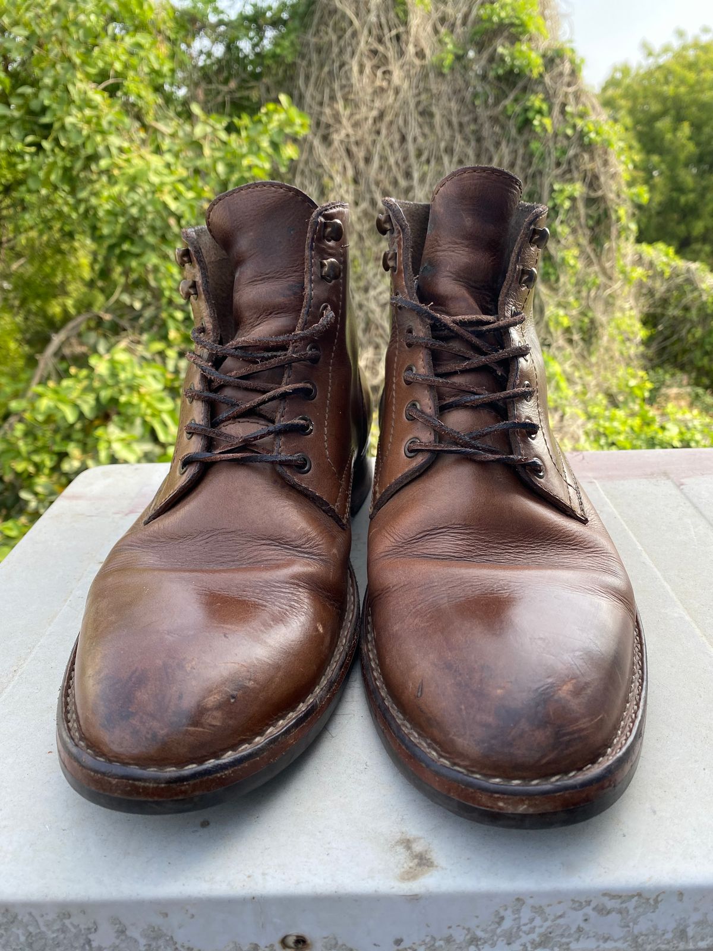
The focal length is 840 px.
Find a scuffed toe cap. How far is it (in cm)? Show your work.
Pixel: (193, 665)
Edge pixels: (73, 692), (337, 635)
Size in the image = √((337 - 73)² + (692 - 635)²) = 270 px
True size ≈ 10.4 cm
Distance from the camera = focal length × true size / size in the image = 840 × 10.4 / 270 = 32.4 cm
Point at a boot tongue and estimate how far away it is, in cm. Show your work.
Pixel: (468, 273)
Edge pixels: (462, 459), (473, 167)
Size in the image = √((473 - 462)² + (459 - 167)²) = 292 px
True size ≈ 15.0 cm
Distance from the camera = focal length × true size / size in the image = 840 × 15.0 / 292 = 43.2 cm
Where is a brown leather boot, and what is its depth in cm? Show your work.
Pixel: (491, 538)
Edge pixels: (448, 177), (529, 824)
Size in the image = √((529 - 448)² + (824 - 177)²) = 652 px
True size ≈ 28.7 cm
Distance from the camera = focal length × true size / size in the image = 840 × 28.7 / 652 = 37.0 cm
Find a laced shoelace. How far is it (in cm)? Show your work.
Pixel: (468, 394)
Edge pixels: (443, 314), (491, 460)
Size in the image = √((491 - 443)² + (460 - 314)²) = 154 px
True size ≈ 7.7 cm
Distance from the camera = focal length × true size / size in the image = 840 × 7.7 / 154 = 42.0 cm
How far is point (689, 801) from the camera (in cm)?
32.4
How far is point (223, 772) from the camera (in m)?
0.31
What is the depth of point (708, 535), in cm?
51.1
